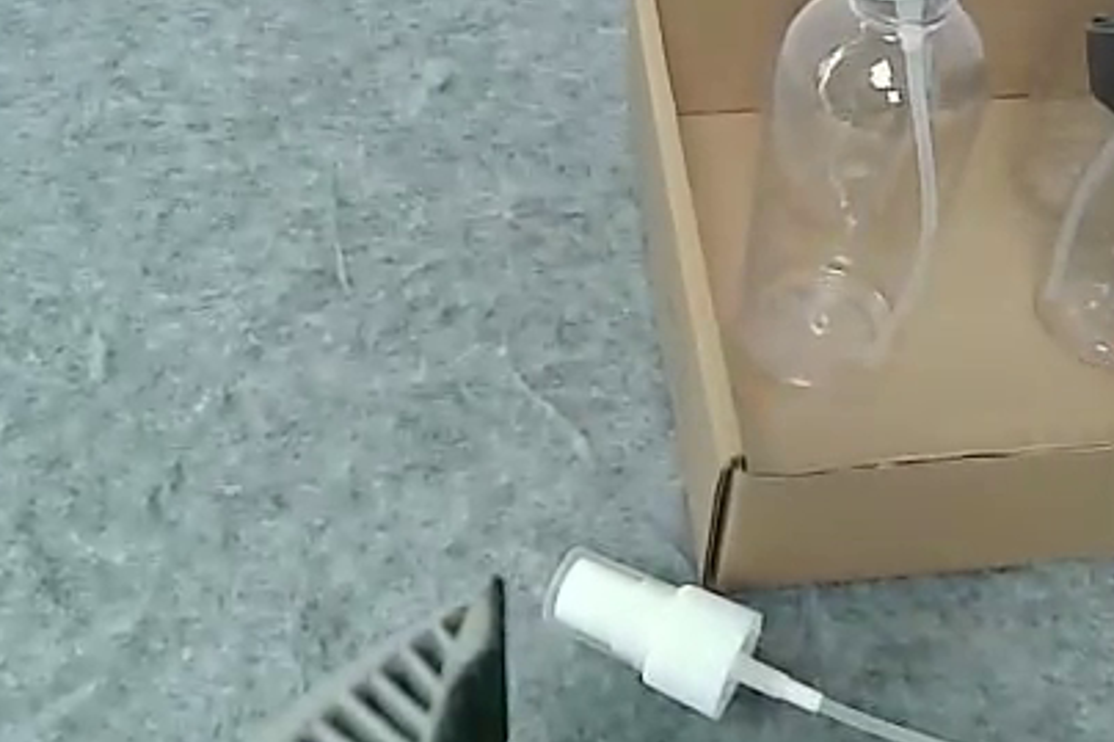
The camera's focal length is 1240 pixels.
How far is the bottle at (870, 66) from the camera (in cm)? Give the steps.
Real size ~ 4.0 cm
Edge pixels: (782, 47), (984, 92)
Size in pixels = sqrt((984 - 782)**2 + (92 - 47)**2) = 207 px
Distance from the camera = focal length * real size / size in pixels = 1240 * 4.0 / 207 = 24.0 cm
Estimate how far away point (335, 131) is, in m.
0.354
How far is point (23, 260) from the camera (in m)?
0.323
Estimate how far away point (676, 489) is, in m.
0.285
